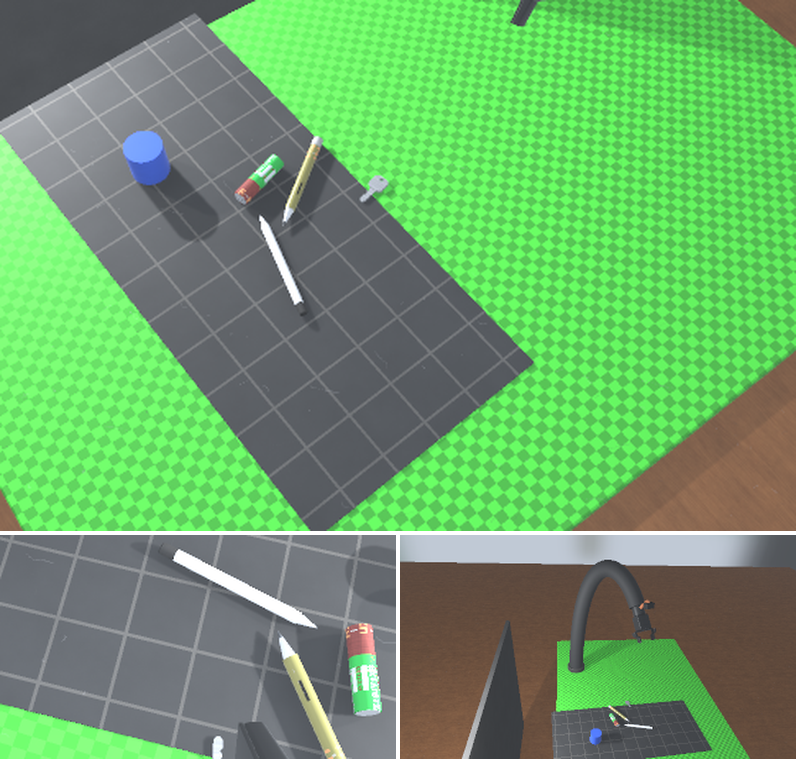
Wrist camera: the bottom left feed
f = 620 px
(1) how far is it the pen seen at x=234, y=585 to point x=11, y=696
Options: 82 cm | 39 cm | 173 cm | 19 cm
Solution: 19 cm
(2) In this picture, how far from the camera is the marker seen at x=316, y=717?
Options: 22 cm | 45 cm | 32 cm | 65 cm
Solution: 45 cm
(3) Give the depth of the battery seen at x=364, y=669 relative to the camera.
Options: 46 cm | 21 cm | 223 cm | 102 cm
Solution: 46 cm
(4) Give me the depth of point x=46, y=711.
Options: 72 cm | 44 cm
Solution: 44 cm
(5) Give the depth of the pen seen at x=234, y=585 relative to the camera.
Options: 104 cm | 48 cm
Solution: 48 cm
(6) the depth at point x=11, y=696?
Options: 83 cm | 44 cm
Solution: 44 cm
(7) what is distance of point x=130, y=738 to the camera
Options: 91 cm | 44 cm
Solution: 44 cm
